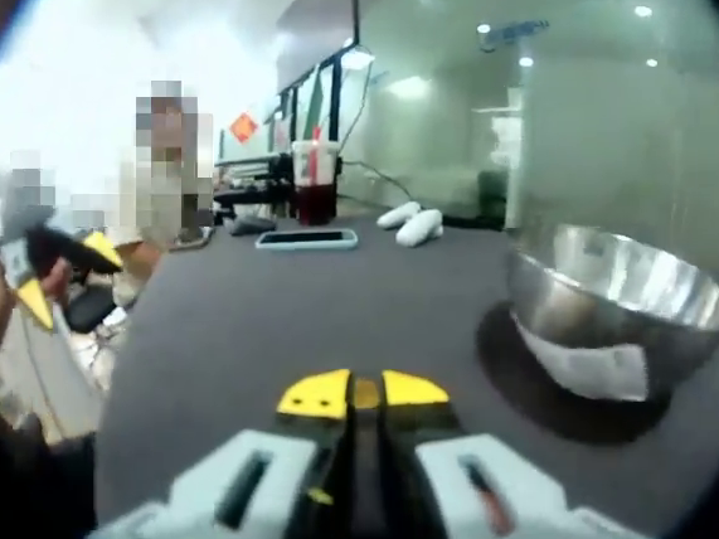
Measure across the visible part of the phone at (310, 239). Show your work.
Actual size ≈ 16.9 cm
Opposite edges: (256, 242), (356, 238)
Size in pixels = √((356 - 256)² + (242 - 238)²) = 100 px
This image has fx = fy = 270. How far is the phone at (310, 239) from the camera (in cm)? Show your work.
Distance from the camera = focal length × actual size / size in pixels = 270 × 16.9 / 100 = 45.6 cm
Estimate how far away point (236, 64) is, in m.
2.076
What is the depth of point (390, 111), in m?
0.935
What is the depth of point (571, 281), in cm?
8.5
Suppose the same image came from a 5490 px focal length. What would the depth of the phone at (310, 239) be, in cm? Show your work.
Distance from the camera = focal length × actual size / size in pixels = 5490 × 16.9 / 100 = 927.8 cm
